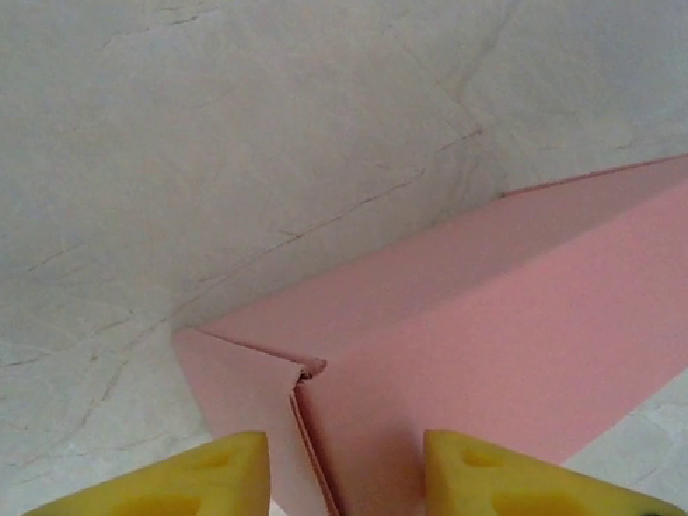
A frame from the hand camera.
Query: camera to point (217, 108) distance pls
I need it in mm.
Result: I'd estimate 182 mm.
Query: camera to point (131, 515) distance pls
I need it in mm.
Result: I'd estimate 70 mm.
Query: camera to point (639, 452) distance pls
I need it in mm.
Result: I'd estimate 282 mm.
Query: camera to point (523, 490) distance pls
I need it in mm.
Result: I'd estimate 70 mm.
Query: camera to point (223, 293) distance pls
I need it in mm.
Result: I'd estimate 182 mm.
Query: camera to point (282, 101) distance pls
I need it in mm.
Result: I'd estimate 193 mm.
